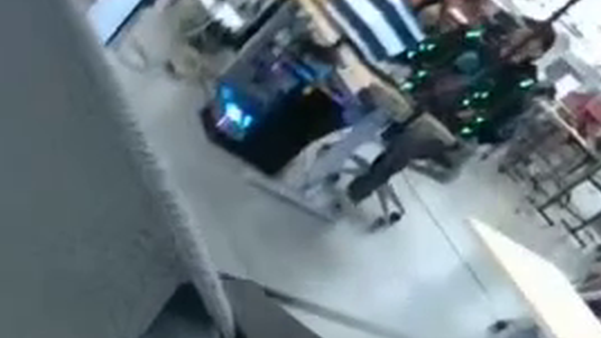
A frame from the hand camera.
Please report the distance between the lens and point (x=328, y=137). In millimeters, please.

3512 mm

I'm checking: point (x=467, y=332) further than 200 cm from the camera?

yes

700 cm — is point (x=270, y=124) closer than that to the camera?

yes

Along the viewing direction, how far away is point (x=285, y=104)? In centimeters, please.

342.9 cm

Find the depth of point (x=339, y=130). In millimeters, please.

3496 mm

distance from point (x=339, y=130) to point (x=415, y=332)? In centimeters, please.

103.8 cm

